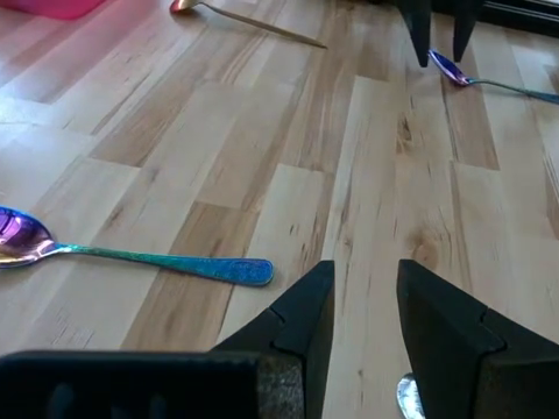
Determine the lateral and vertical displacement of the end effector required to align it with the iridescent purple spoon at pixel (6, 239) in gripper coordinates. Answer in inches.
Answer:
7.3 left / 1.0 down
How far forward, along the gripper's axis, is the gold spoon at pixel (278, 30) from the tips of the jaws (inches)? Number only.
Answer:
13.9
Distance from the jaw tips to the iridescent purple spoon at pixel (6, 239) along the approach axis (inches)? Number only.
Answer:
3.3
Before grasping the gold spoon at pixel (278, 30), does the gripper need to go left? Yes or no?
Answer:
Yes
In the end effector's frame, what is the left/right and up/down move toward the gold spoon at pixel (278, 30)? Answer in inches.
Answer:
2.9 left / 4.0 up
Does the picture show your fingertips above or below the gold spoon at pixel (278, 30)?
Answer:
Below
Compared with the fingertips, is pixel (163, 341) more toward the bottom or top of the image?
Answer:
Bottom
